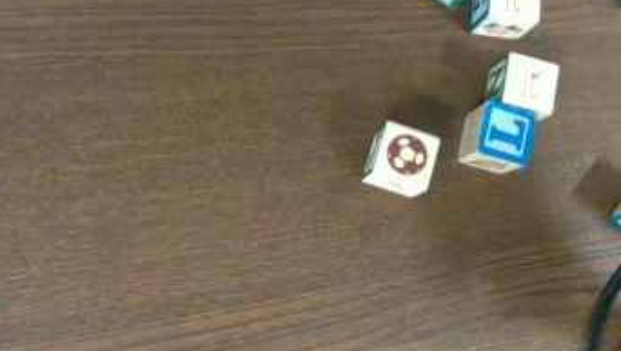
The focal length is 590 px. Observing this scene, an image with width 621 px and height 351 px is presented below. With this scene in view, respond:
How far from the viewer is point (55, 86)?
32.1 cm

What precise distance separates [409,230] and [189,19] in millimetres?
169

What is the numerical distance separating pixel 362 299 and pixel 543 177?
131 mm

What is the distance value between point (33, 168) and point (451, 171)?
0.224 meters

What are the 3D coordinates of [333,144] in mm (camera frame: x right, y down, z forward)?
(13, -17, 332)

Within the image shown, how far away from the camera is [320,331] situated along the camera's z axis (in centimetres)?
31.5

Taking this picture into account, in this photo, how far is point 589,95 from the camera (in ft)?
1.163

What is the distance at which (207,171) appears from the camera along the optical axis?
0.322 meters

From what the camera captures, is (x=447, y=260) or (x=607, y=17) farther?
(x=607, y=17)

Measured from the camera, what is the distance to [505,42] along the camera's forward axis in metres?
0.353

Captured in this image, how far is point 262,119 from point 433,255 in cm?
12.2

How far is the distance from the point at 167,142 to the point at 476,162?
17.0cm

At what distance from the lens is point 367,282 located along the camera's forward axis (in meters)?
0.322

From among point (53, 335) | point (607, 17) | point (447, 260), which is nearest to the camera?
point (53, 335)

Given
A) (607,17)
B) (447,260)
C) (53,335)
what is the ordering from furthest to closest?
(607,17)
(447,260)
(53,335)

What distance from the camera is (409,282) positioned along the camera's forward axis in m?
0.324

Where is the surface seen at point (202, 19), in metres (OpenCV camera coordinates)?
(-0.059, -0.086, 0.335)

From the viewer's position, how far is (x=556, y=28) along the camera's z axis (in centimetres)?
35.9

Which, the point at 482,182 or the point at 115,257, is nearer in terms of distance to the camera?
the point at 115,257

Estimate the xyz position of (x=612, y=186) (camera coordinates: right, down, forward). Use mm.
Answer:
(186, 7, 347)

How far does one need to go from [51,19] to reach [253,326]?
195 mm

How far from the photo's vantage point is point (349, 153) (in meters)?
0.332

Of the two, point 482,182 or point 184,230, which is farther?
point 482,182
